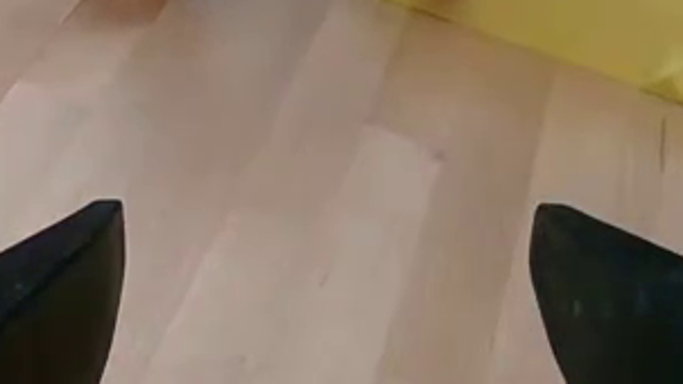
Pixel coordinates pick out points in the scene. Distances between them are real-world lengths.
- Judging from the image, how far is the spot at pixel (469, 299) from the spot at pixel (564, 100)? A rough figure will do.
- 15 centimetres
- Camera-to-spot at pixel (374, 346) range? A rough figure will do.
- 34 centimetres
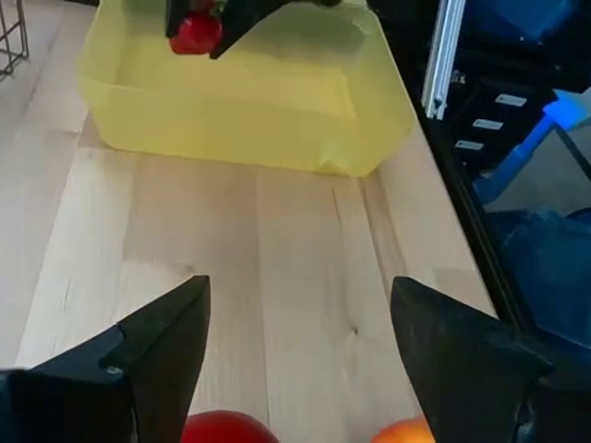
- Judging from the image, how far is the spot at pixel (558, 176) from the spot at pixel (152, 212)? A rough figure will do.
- 181 centimetres
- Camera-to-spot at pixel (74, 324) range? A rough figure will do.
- 22 centimetres
